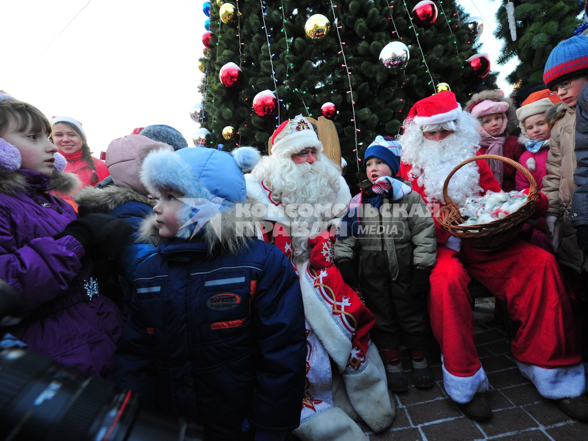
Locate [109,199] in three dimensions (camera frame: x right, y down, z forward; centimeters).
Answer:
(-109, -12, 188)

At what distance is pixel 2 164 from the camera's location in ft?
4.44

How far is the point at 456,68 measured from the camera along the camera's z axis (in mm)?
4082

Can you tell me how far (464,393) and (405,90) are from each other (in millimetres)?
3446

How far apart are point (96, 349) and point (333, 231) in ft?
5.94

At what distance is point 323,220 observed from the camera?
2.75 m

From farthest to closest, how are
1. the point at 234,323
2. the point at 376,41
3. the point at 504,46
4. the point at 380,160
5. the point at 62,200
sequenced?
the point at 504,46
the point at 376,41
the point at 380,160
the point at 62,200
the point at 234,323

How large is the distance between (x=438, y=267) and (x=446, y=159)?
1092 millimetres

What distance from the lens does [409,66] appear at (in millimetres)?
3902

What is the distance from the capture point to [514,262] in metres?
2.25

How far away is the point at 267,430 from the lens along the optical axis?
51.1 inches

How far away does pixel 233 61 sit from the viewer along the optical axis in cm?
470

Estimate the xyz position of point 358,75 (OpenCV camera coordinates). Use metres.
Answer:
(0.80, -1.80, 3.79)

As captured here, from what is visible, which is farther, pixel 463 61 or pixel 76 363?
pixel 463 61

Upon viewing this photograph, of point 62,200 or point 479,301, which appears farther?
point 479,301

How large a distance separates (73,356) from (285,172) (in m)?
1.88

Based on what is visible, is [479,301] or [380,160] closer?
[380,160]

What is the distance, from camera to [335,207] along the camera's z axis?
9.45 feet

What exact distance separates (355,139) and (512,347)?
2657 millimetres

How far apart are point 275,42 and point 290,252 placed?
125 inches

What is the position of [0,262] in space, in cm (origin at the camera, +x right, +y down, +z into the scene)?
(-107, 16, 118)

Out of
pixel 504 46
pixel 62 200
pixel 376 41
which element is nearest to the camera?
pixel 62 200

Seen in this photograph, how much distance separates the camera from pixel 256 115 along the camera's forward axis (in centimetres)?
434
